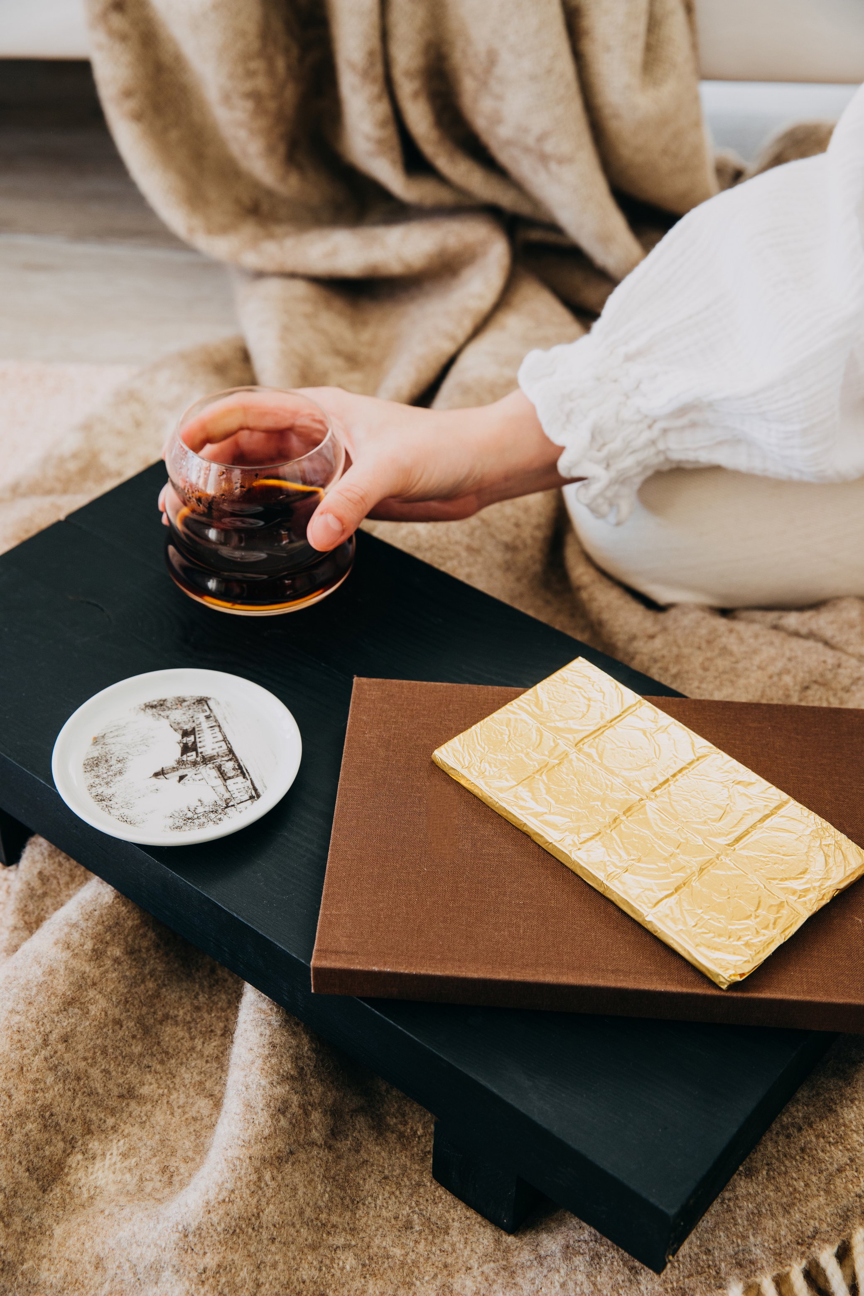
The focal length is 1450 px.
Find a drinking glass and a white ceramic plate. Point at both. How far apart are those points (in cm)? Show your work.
Drinking glass: pixel (253, 501), depth ≈ 70.1 cm
White ceramic plate: pixel (177, 756), depth ≈ 66.7 cm
Difference in the image plane ≈ 12.4 cm
Depth difference = 70.1 - 66.7 = 3.4 cm
Straight-line distance = √(difference in the image plane² + depth difference²) = √(12.4² + 3.4²) = 12.9 cm
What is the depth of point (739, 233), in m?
0.812
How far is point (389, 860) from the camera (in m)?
0.609
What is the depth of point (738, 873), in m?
0.598
